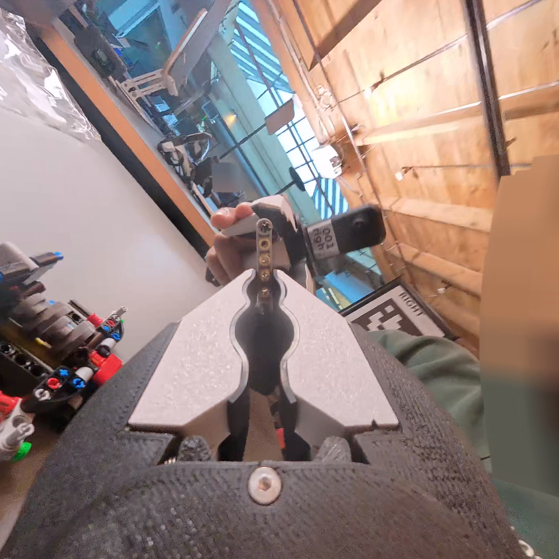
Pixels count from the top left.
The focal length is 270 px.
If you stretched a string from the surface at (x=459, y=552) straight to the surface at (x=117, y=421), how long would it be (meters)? about 0.07 m
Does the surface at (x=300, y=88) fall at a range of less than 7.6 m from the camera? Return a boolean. true
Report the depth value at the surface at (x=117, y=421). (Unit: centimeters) about 6 cm
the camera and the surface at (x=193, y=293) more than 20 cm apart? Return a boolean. true
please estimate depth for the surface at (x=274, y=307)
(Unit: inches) about 5 in
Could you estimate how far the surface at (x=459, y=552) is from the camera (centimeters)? about 4 cm
